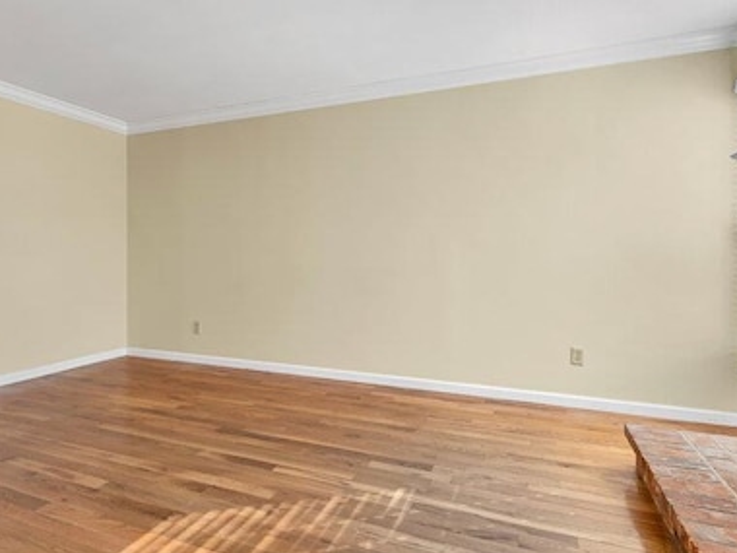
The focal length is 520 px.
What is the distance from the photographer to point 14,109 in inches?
149

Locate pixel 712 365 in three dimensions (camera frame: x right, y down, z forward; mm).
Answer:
(2050, 534, 3508)

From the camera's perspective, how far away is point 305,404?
359 cm

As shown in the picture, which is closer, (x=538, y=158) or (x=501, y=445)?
(x=501, y=445)

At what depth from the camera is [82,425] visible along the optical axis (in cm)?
294

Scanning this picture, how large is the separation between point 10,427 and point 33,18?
2390 millimetres

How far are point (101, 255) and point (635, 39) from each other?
4.59m

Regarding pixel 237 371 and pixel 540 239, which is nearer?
pixel 540 239

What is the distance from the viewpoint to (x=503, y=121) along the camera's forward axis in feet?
12.6

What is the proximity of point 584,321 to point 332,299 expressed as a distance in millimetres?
1830

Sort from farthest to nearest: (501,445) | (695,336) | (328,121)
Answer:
1. (328,121)
2. (695,336)
3. (501,445)

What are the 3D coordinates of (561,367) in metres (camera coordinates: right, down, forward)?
(1.28, 0.62, 3.79)

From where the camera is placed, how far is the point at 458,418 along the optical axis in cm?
342

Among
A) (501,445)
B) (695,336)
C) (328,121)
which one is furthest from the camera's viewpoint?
(328,121)

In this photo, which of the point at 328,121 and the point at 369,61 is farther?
the point at 328,121

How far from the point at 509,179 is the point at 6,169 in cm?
389

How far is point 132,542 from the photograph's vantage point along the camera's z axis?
1798 millimetres

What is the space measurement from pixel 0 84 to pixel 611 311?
474cm

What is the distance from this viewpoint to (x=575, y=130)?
3.69 m

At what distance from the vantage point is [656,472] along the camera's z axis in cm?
225

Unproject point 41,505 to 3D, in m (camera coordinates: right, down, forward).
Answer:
(-1.35, 0.95, 1.99)

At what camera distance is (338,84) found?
13.2 ft

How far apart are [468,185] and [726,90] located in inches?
61.4
